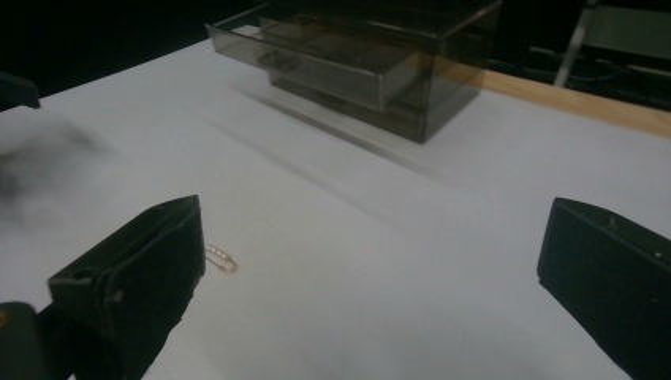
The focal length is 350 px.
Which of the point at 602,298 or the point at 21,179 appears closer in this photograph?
the point at 602,298

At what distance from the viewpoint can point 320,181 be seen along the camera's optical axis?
315 millimetres

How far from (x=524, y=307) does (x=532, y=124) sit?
0.222 metres

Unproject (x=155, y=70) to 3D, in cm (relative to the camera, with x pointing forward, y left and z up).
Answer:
(52.7, 27.6, 18.4)

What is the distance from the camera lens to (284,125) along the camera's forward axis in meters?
0.388

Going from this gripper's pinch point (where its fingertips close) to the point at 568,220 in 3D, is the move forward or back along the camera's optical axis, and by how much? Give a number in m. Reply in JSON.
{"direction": "back", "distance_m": 0.032}

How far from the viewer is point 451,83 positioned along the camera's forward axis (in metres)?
0.334

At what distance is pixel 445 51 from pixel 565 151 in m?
0.152

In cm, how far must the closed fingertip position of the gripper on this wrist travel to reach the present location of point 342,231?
16.0

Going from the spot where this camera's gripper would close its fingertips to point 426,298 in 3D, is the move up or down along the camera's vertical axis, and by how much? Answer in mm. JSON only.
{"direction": "down", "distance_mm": 65}

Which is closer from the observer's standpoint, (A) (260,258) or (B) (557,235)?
(B) (557,235)

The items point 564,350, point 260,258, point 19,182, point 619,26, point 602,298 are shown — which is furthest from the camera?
point 619,26

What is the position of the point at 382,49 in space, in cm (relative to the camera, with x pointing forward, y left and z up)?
(30.9, -4.2, 12.6)

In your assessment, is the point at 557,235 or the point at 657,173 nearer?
the point at 557,235

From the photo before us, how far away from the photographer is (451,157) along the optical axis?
1.077ft

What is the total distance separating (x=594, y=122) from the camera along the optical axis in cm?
35.5

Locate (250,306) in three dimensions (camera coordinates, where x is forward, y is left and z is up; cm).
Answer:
(22.8, 5.6, -7.8)

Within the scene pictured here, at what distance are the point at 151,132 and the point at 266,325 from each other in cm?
28.7

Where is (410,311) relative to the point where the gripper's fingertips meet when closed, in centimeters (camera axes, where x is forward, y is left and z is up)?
(10.6, -3.9, -7.1)

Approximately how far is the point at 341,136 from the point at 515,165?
0.170 metres

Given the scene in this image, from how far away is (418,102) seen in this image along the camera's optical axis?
31.9cm

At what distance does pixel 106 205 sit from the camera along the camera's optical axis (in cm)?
31.0

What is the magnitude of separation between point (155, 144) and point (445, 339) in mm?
343

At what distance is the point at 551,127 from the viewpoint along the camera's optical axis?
1.161ft

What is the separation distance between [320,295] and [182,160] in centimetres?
21.5

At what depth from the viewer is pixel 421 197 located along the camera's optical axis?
0.292 metres

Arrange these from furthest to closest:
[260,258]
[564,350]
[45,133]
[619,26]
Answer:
1. [619,26]
2. [45,133]
3. [260,258]
4. [564,350]
